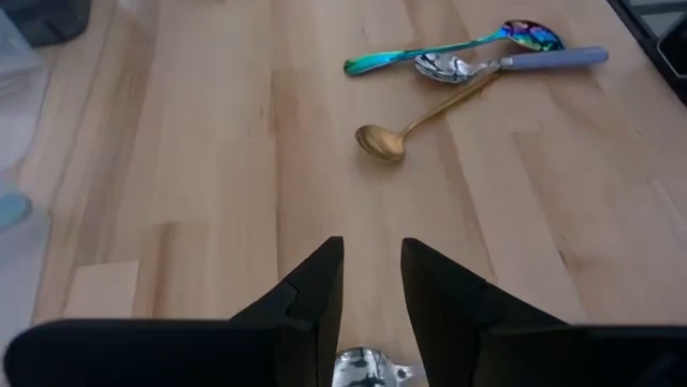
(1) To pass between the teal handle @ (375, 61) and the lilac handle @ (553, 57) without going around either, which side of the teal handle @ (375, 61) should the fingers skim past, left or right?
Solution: Right.
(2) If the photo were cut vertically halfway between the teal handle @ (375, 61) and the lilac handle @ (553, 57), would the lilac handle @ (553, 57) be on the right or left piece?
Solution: Right.
